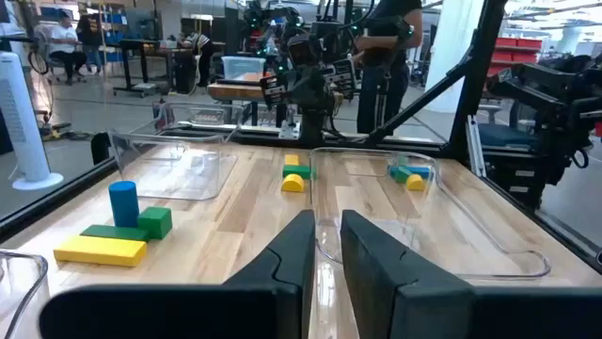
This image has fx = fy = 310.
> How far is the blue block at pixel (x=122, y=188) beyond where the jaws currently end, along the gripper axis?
Roughly 9.5 in.
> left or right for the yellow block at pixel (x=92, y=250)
Left.
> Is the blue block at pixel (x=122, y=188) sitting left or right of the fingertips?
Left.
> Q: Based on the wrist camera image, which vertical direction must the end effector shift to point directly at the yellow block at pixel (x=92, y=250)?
Down.
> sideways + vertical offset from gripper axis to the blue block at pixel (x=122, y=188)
Left: 9.1 in, down: 3.5 in.
